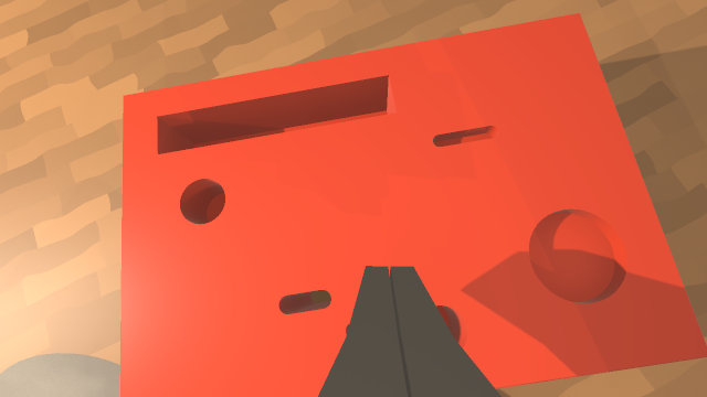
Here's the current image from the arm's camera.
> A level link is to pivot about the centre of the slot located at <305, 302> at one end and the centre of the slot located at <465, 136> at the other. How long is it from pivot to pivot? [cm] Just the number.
8.7
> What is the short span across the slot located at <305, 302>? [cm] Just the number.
0.7
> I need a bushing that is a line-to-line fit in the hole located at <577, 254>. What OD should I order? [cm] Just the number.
3.3
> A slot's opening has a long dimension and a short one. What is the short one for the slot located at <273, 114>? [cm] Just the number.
1.7
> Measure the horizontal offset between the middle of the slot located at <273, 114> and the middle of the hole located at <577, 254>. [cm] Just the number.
12.6
